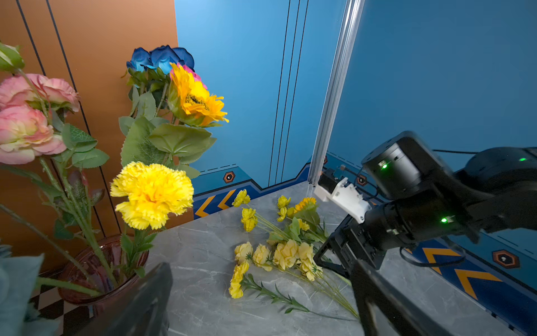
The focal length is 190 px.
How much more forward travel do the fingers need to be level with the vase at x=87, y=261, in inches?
4.6
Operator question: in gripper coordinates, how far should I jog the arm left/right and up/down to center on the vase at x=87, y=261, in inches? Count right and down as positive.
(-9.8, 5.8)
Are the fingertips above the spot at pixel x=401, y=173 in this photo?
no
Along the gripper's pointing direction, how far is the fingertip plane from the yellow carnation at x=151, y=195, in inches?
3.1
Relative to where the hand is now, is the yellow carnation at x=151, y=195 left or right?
left
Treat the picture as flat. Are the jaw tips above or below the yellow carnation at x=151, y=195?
below
